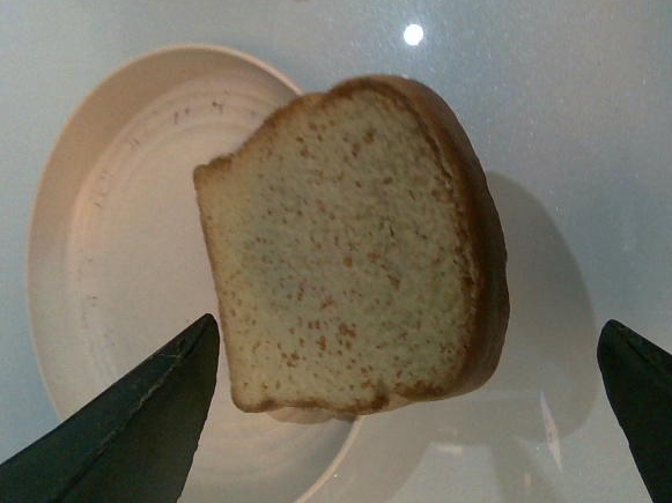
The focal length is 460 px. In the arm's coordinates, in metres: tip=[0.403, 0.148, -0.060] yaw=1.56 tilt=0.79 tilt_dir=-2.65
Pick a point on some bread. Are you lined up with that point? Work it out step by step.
Bread: pixel (351, 224)
Where the gripper would land if it went straight down: (439, 328)
Error right in the picture ≈ -0.030 m
Error up in the picture ≈ 0.031 m
Picture right, in the arm's axes = (cos(yaw), sin(yaw)) = (cos(1.56), sin(1.56)) = (0.011, 1.000)
Picture up, in the arm's axes = (-sin(yaw), cos(yaw)) = (-1.000, 0.011)
Move = error right · picture right + error up · picture up = -0.030 · (0.011, 1.000) + 0.031 · (-1.000, 0.011) = (-0.031, -0.030) m
Goal = tip + move = (0.403, 0.148) + (-0.031, -0.030) = (0.372, 0.118) m
Distance to move = √((-0.031)² + (-0.030)²) = 0.043 m
Lined up (within 0.02 m)? 0.043 ≥ 0.02, so no
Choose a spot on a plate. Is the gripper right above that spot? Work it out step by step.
Plate: pixel (119, 271)
Where the gripper would land if it went straight down: (439, 328)
Error right in the picture ≈ -0.204 m
Error up in the picture ≈ 0.021 m
Picture right, in the arm's axes = (cos(yaw), sin(yaw)) = (cos(1.56), sin(1.56)) = (0.011, 1.000)
Picture up, in the arm's axes = (-sin(yaw), cos(yaw)) = (-1.000, 0.011)
Move = error right · picture right + error up · picture up = -0.204 · (0.011, 1.000) + 0.021 · (-1.000, 0.011) = (-0.023, -0.204) m
Goal = tip + move = (0.403, 0.148) + (-0.023, -0.204) = (0.380, -0.056) m
Distance to move = √((-0.023)² + (-0.204)²) = 0.205 m
Lined up (within 0.02 m)? 0.205 ≥ 0.02, so no
